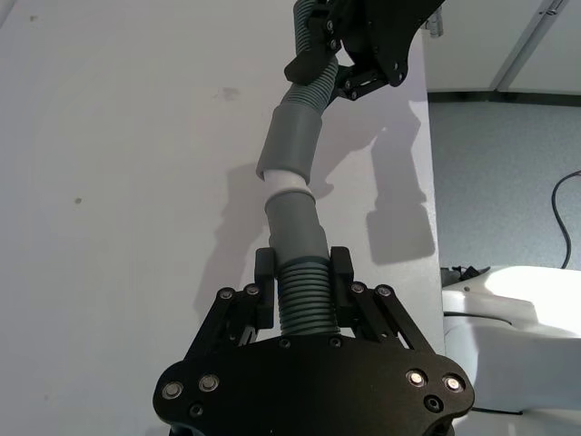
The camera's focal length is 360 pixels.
please estimate depth for point x=557, y=161
A. 163 millimeters B. 569 millimeters C. 304 millimeters D. 1065 millimeters
-> D.
Depth-wise, which is further back, point x=512, y=92 or point x=100, y=370?
A. point x=100, y=370 B. point x=512, y=92
-> B.
I want to know how far point x=512, y=92 is from point x=240, y=401.
A. 415 millimeters B. 1356 millimeters C. 750 millimeters
-> B.
Compute the norm of the vector from point x=268, y=393 to point x=557, y=161.
A. 2153 millimeters B. 1273 millimeters C. 3641 millimeters
-> B.
